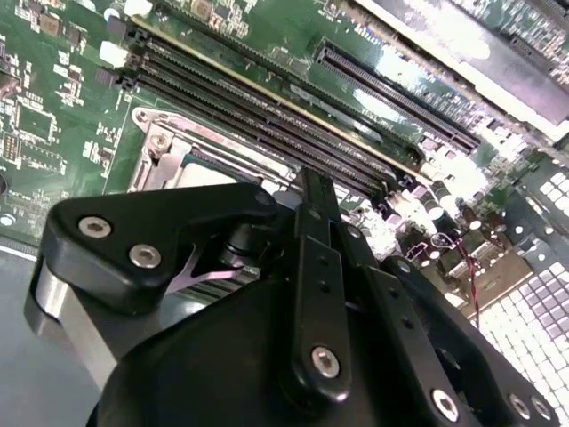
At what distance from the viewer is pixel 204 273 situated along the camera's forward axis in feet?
0.333

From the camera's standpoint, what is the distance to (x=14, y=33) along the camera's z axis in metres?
0.147

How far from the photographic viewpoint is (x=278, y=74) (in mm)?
151

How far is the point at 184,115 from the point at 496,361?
154 millimetres

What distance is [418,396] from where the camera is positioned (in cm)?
6.4

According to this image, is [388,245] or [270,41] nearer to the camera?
[270,41]

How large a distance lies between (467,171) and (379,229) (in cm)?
5.8

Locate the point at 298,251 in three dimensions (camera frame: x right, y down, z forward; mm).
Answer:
(4, 10, 91)

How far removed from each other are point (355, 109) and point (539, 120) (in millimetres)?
83

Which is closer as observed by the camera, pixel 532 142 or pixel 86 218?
pixel 86 218

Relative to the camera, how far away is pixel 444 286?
210 mm

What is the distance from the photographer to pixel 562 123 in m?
0.101

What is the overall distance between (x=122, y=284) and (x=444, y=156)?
0.168m

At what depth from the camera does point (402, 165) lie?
0.148 metres

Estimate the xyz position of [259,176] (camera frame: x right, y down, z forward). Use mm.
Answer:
(-13, -18, 184)

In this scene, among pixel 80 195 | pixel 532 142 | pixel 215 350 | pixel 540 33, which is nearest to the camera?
pixel 215 350

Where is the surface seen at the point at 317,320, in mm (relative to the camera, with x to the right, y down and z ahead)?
(7, 22, 71)

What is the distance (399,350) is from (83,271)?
66 mm

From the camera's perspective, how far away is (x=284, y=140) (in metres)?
0.176

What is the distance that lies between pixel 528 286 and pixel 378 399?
160 mm

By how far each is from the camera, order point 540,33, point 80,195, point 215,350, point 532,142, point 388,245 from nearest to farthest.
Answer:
point 215,350 < point 532,142 < point 540,33 < point 80,195 < point 388,245

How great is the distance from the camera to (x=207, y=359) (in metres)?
0.061

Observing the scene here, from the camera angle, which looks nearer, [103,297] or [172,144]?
[103,297]
